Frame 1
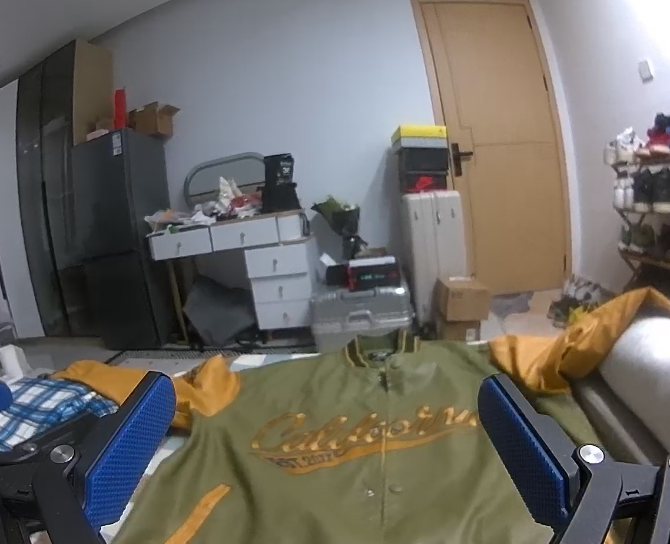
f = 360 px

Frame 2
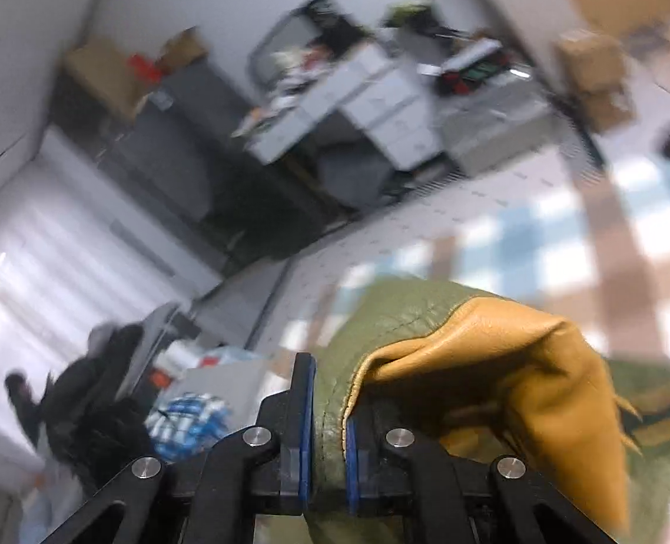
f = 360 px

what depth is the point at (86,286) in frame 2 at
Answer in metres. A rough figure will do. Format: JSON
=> {"value_m": 2.6}
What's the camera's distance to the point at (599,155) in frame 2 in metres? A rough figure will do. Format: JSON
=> {"value_m": 0.9}
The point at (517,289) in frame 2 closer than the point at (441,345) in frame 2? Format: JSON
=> {"value": false}
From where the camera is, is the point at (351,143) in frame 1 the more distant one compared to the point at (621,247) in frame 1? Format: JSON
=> {"value": true}
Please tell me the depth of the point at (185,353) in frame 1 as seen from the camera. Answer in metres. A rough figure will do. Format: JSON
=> {"value_m": 1.9}
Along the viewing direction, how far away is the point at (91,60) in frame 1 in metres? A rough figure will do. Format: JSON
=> {"value_m": 1.8}
